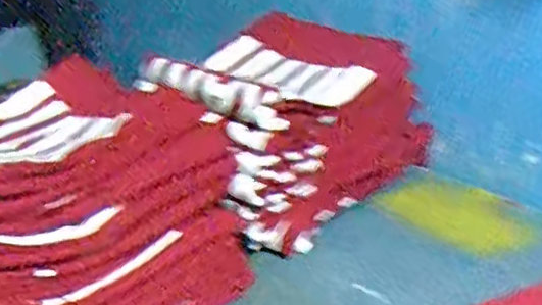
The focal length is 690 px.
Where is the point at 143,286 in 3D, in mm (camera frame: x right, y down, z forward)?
(-124, 130, 664)

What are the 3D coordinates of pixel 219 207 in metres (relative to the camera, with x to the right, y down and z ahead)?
(-0.053, 0.057, 0.714)

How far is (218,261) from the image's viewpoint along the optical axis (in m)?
0.725

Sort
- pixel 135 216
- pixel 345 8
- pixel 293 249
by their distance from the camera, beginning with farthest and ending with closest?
1. pixel 345 8
2. pixel 293 249
3. pixel 135 216

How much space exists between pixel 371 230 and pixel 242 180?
0.658 ft

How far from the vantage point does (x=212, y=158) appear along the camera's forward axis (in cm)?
69.7

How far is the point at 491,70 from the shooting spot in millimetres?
895

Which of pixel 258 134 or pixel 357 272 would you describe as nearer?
pixel 258 134

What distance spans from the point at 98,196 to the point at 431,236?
1.357 feet

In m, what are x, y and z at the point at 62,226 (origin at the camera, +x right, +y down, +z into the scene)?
(-0.183, 0.065, 0.602)

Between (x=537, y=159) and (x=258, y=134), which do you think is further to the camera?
(x=537, y=159)

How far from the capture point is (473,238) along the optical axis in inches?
32.52

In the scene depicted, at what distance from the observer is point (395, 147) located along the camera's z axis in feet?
2.794

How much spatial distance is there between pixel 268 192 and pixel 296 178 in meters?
0.039

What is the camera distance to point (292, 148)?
0.767 m

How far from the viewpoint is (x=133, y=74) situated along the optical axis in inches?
34.96

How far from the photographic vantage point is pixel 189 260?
69.1 cm

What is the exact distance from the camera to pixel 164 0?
0.854m

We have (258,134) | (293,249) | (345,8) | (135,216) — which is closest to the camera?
(135,216)

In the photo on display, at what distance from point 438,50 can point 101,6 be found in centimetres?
43.6

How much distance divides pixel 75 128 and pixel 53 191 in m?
0.136

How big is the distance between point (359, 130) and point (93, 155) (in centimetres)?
33.3

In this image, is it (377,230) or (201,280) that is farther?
(377,230)
